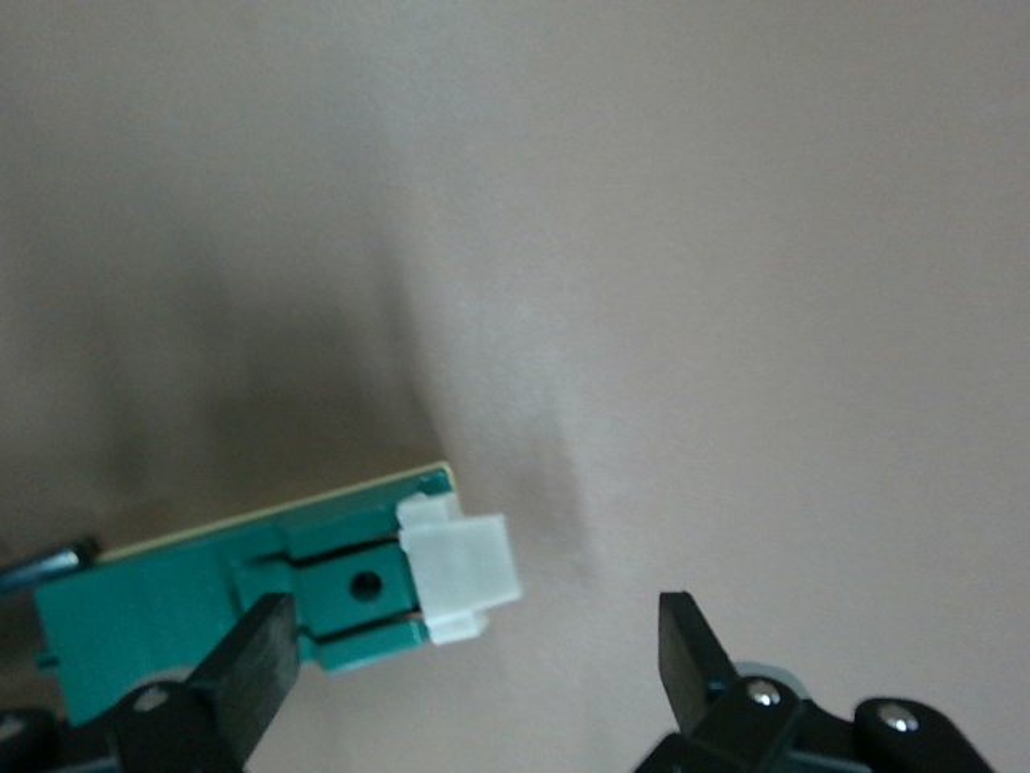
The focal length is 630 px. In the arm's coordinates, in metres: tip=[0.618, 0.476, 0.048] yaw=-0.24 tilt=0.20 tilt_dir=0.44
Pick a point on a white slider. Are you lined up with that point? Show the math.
White slider: at (459, 577)
Spot straight below the gripper: (478, 615)
Error right in the image ~ -0.005 m
Error up in the image ~ 0.011 m
Image right, in the arm's axes = (cos(yaw), sin(yaw)) = (cos(-0.24), sin(-0.24)) = (0.971, -0.238)
Image up, in the arm's axes = (-sin(yaw), cos(yaw)) = (0.238, 0.971)
Move = error right * image right + error up * image up = -0.005 * (0.971, -0.238) + 0.011 * (0.238, 0.971) = (-0.002, 0.012) m
Target = tip + move = (0.618, 0.476) + (-0.002, 0.012) = (0.616, 0.488) m
Length of the move = sqrt((-0.002)**2 + 0.012**2) = 0.012 m
Lined up (within 0.02 m)? 0.012 < 0.02, so yes
